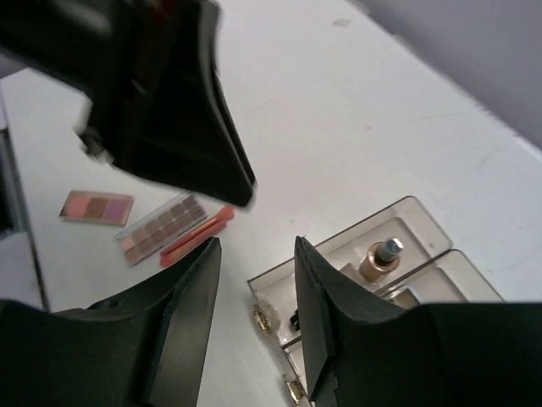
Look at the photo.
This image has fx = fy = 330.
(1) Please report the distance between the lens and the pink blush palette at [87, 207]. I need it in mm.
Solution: Approximately 498 millimeters
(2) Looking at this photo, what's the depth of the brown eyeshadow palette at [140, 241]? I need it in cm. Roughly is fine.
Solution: Approximately 47 centimeters
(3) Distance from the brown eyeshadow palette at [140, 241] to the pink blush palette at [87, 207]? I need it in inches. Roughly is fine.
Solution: Approximately 4 inches
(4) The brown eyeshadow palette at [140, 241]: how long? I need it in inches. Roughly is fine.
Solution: Approximately 5 inches
